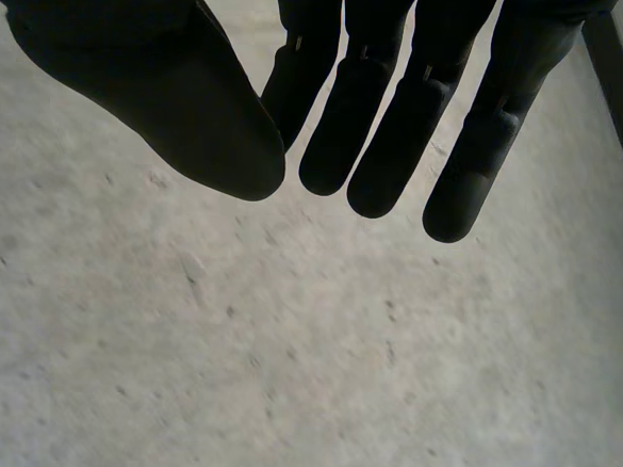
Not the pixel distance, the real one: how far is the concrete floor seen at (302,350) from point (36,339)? Around 0.320 m.
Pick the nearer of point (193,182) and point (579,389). Point (193,182).
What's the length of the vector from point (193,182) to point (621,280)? Around 1.060 m.
